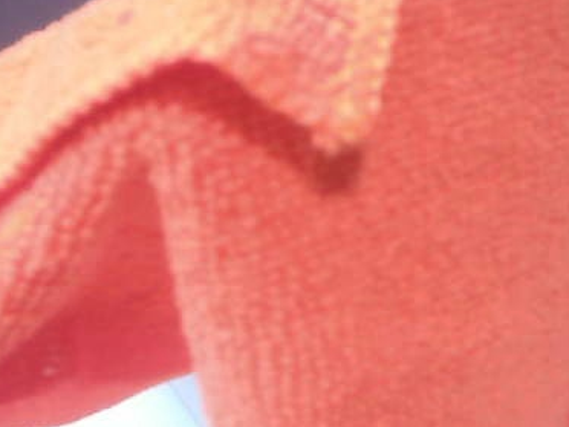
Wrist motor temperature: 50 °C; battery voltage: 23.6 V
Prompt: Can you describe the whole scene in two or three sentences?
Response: A blurry close-up shows a reddish-orange, textured fabric that fills most of the view. It is folded and draped, with a corner hanging down and casting a shadow on the fabric behind it. A dark area shows at the top left and a bright, pale patch at the bottom left.

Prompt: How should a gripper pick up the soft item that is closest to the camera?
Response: Pinch a fold or the loose corner gently.

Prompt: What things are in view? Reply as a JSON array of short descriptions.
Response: ["reddish-orange textured cloth", "dark area at the top left", "bright pale patch at the bottom left"]

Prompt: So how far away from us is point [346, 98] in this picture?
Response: 0.080m

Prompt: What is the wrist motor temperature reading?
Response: The wrist motor temperature is 50 °C.

